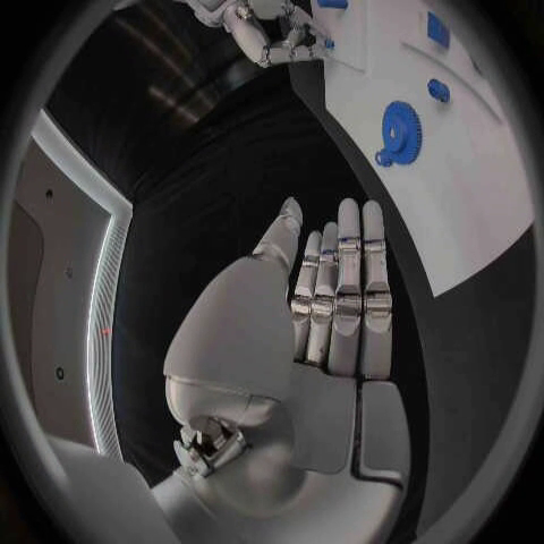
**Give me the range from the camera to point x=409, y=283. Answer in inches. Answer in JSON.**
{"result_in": 8}

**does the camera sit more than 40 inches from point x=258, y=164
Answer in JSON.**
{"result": false}

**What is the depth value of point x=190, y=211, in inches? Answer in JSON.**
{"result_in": 35}

